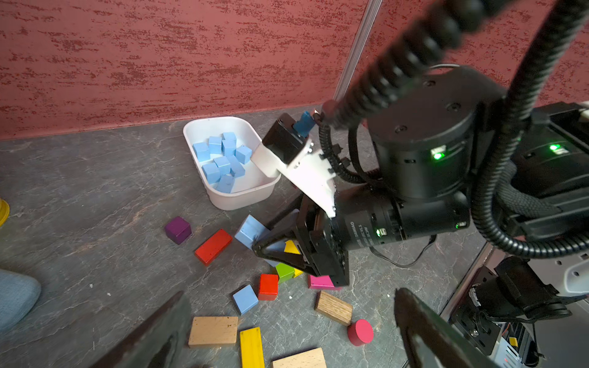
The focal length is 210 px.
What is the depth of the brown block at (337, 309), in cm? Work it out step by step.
True size ≈ 6.3 cm
Endpoints: (317, 299), (351, 317)
Size in pixels = √((351 - 317)² + (317 - 299)²) = 38 px
Depth = focal length × true size / size in pixels = 210 × 6.3 / 38 = 34.8 cm
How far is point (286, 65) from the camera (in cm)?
70.0
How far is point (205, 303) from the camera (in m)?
0.320
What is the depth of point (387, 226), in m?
0.177
